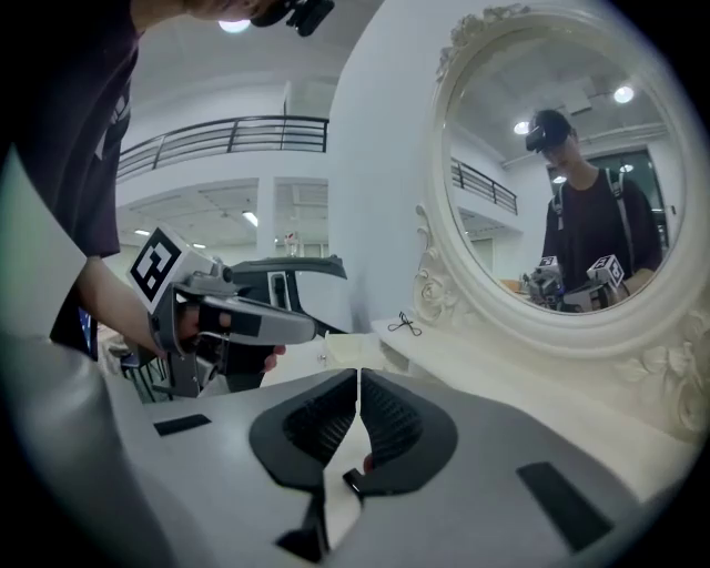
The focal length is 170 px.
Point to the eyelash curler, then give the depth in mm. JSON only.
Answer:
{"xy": [405, 325], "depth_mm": 431}

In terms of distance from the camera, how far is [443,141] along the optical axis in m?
0.32

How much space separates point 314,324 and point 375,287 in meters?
0.68

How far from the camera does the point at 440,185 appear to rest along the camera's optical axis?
13.78 inches

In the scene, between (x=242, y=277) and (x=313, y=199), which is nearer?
(x=242, y=277)

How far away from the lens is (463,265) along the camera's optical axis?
30.2 centimetres

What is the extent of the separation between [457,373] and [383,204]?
2.167ft

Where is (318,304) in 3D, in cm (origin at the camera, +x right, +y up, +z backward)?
(-17.8, -7.5, -72.7)

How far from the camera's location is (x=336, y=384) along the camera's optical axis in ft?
0.29

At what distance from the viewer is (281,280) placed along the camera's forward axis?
2.159ft

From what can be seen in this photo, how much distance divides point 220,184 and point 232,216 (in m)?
1.47

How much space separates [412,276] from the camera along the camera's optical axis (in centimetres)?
53.4

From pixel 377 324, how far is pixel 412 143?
22.28 inches

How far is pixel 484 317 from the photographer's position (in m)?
0.27

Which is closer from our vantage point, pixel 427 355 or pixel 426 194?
pixel 427 355

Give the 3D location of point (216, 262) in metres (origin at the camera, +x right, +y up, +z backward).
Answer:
(-0.166, 0.029, -0.161)

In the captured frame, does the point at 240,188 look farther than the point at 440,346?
Yes

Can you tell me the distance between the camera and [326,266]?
0.75 metres
